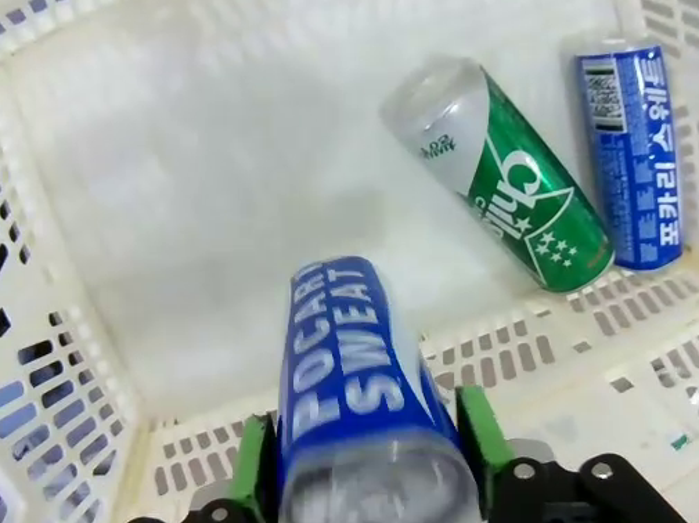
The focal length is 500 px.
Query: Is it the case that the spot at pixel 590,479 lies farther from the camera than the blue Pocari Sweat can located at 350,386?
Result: No.
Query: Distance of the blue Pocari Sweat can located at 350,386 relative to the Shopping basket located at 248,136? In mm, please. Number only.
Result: 160
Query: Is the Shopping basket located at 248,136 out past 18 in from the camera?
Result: No.
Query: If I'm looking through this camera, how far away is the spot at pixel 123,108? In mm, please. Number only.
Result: 225
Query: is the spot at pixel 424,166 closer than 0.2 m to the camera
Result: No.
